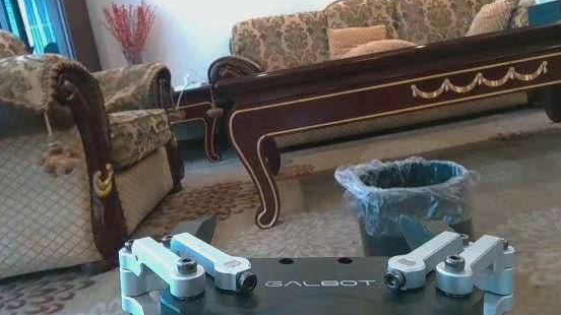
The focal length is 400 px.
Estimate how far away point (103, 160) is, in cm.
126.4
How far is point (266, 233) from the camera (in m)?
1.321
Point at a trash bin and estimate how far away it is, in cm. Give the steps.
Location: (380, 202)
Endpoints: (355, 213), (470, 190)
Span in the image = √((470 - 355)² + (213 - 190)²) = 117 px
True span ≈ 20.7 cm
Depth = focal length × true span / span in the image = 400 × 20.7 / 117 = 70.8 cm
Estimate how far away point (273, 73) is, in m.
1.261
